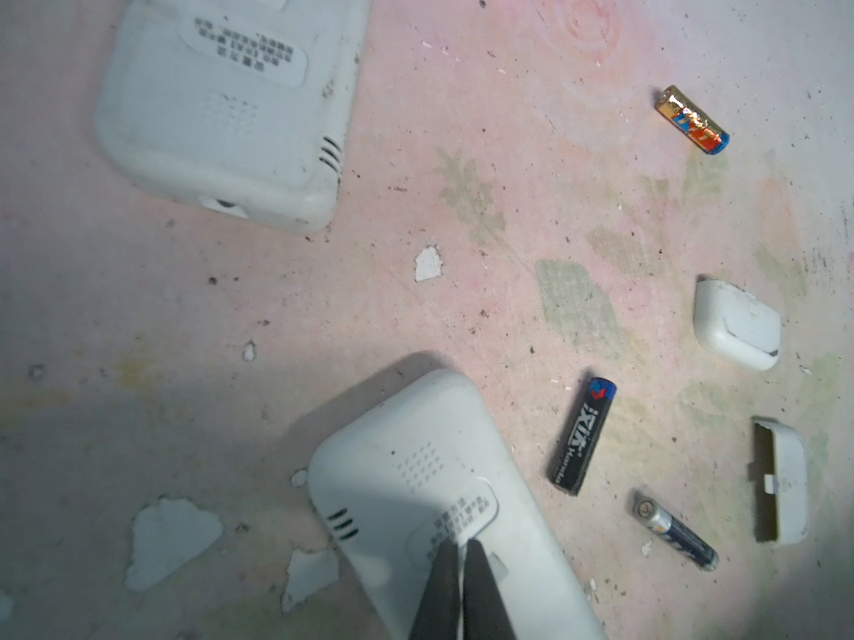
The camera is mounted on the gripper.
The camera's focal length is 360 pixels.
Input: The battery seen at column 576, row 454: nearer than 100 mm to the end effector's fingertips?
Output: yes
